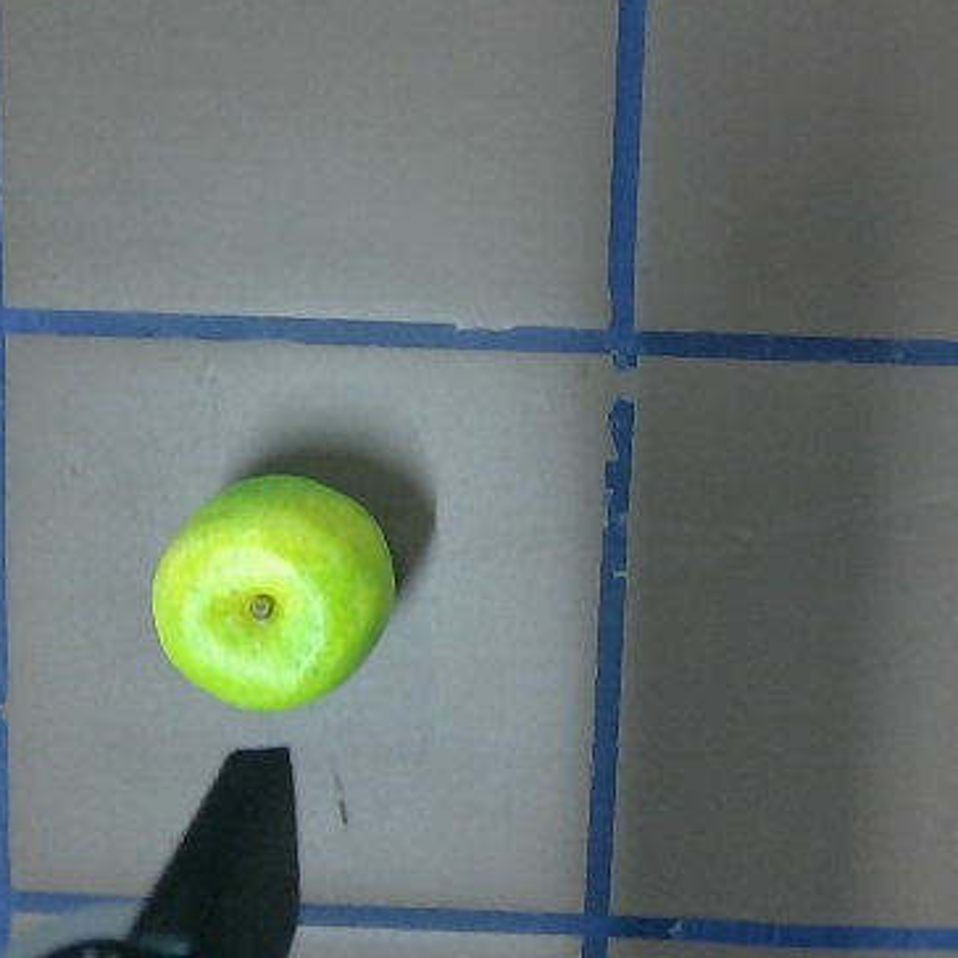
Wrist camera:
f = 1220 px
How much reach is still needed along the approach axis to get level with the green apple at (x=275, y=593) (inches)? ~9.5 inches
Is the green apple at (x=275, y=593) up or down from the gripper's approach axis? down
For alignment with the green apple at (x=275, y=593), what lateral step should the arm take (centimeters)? left 11.1 centimeters
